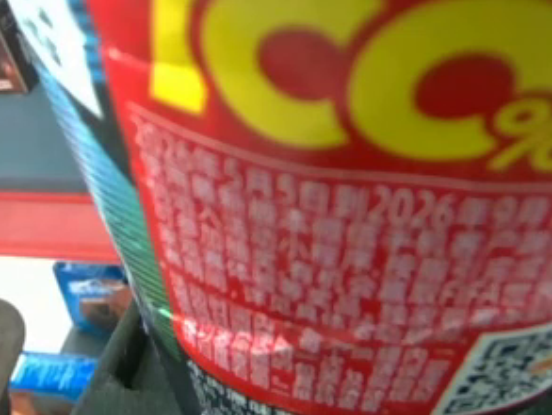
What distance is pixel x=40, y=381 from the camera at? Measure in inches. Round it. 23 in
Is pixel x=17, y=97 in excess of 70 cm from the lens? No
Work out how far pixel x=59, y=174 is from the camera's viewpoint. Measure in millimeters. 345 mm
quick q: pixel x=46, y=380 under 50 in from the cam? Yes
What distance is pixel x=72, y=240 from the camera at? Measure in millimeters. 348 mm
